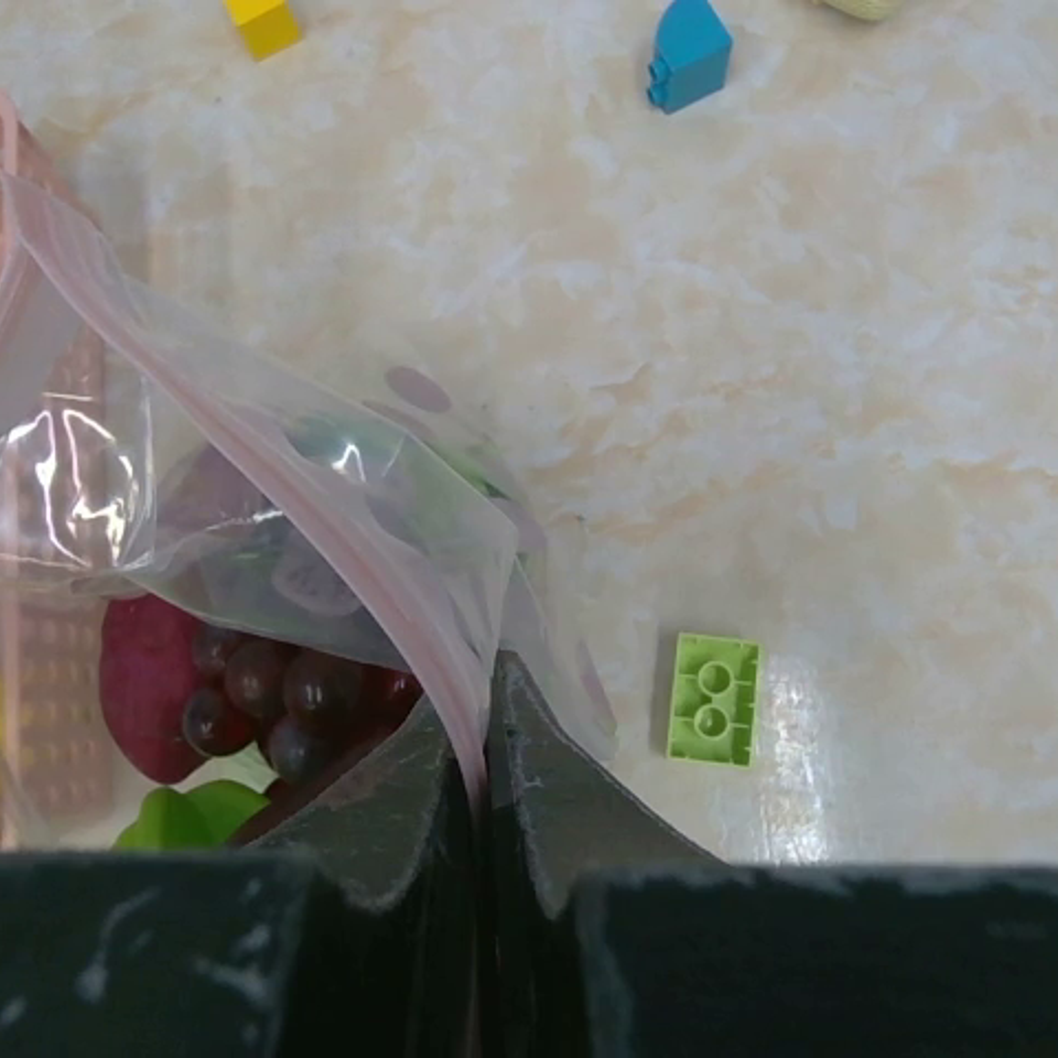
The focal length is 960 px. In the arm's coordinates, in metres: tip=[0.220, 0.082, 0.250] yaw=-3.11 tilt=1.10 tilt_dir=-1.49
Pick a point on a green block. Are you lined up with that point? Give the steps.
Green block: pixel (719, 662)
Going straight down, the gripper lands at: (554, 723)
Error right in the image ~ 0.064 m
Error up in the image ~ 0.022 m
Image right, in the arm's axes = (cos(yaw), sin(yaw)) = (cos(-3.11), sin(-3.11)) = (-1.000, -0.032)
Image up, in the arm's axes = (-sin(yaw), cos(yaw)) = (0.032, -1.000)
Move = error right * image right + error up * image up = 0.064 * (-1.000, -0.032) + 0.022 * (0.032, -1.000) = (-0.063, -0.024) m
Goal = tip + move = (0.220, 0.082) + (-0.063, -0.024) = (0.157, 0.058) m
Length of the move = sqrt((-0.063)**2 + (-0.024)**2) = 0.067 m
Lined up (within 0.02 m)? 0.067 >= 0.02, so no
